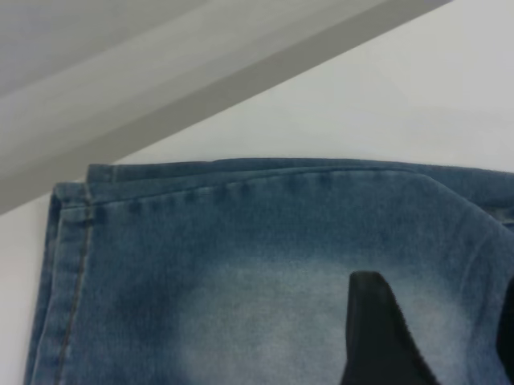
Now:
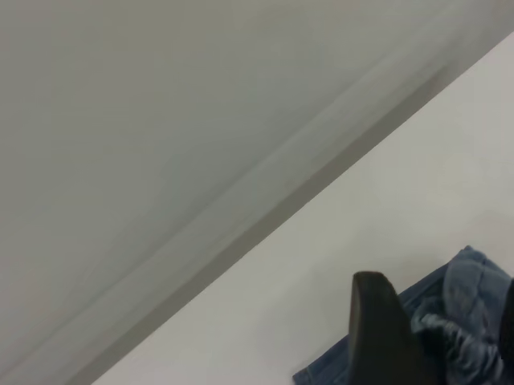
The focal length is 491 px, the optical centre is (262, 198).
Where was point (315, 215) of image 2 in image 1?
[369, 64]
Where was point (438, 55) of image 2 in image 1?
out of view
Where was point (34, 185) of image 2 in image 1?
out of view
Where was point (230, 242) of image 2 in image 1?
[226, 73]
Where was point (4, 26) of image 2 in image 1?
out of view
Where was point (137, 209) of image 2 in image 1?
out of view
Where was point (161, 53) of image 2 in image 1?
out of view
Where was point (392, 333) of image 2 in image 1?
on the gripper
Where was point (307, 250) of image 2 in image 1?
[349, 112]
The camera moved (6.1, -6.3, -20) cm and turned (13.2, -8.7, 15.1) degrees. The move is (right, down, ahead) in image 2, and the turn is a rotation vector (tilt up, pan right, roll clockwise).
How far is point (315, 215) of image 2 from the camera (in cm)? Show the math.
Same point in image 1: (369, 64)
Lens distortion: small
Corrected for the turn = (369, 64) rotated by (-13.2, 8.7, -15.1) degrees = (419, 144)
Shift in x = 419 - 315 = 104 px
Pixels from centre = 419 - 262 = 157 px
Depth = (focal length * move right - pixels from centre * move ahead) / shift = (491 * 6.1 - 157 * (-20)) / 104 = (2995.1 - (-3140)) / 104 = 6135.1 / 104 = 59.0 cm
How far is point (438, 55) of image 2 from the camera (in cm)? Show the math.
Same point in image 1: out of view, so can't triangulate
Depth: about 68.8 cm
